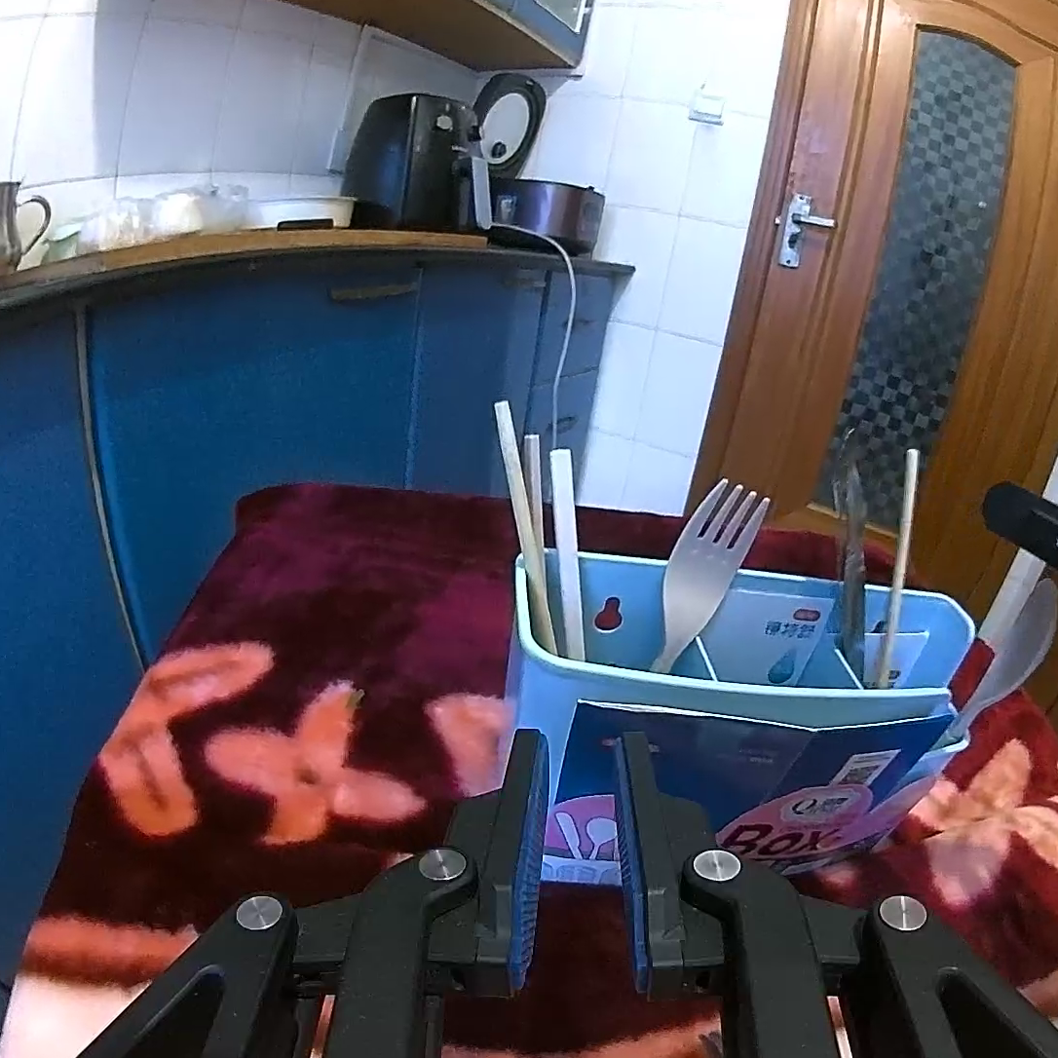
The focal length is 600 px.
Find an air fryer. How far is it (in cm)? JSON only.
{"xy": [415, 161], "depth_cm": 80.5}
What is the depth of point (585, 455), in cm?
157.9
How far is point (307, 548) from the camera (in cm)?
37.7
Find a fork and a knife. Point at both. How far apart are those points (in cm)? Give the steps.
Fork: at (712, 570), depth: about 21.1 cm
Knife: at (850, 550), depth: about 21.0 cm
Difference across the image: about 5.5 cm
Depth difference = 21.1 - 21.0 = 0.1 cm
Straight-line distance = sqrt(difference across the image^2 + depth difference^2) = sqrt(5.5^2 + 0.1^2) = 5.5 cm
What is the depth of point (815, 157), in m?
1.010
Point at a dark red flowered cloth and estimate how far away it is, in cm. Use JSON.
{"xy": [327, 609], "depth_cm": 32.9}
